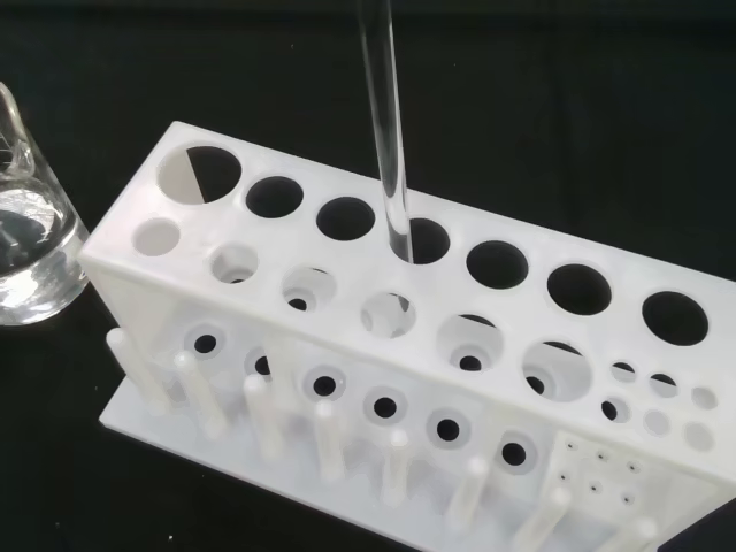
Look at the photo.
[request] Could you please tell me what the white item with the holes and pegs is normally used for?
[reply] It is normally used to hold test tubes upright and to let them dry.
[request] From this vantage point, how far off is the white test tube rack at [483, 380]? Measure in mm.
[reply] 219 millimeters
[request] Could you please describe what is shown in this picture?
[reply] A white plastic rack with rows of round holes and a line of upright pegs stands on a black surface. A clear glass tube or rod is upright in one of the holes in the back row. At the left edge, part of a clear glass container holding a colourless liquid can be seen.
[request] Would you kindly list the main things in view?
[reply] White rack, clear glass tube or rod, glass container of liquid, black surface.
